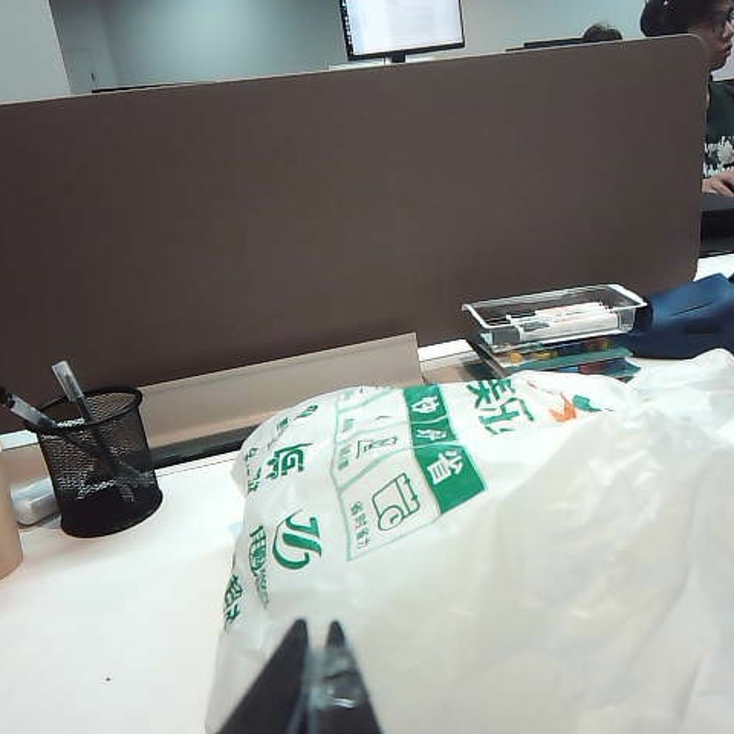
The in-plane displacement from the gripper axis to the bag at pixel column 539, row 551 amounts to 6.9 cm to the right and 11.6 cm down.
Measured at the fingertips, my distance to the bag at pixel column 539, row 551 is 19.5 cm.
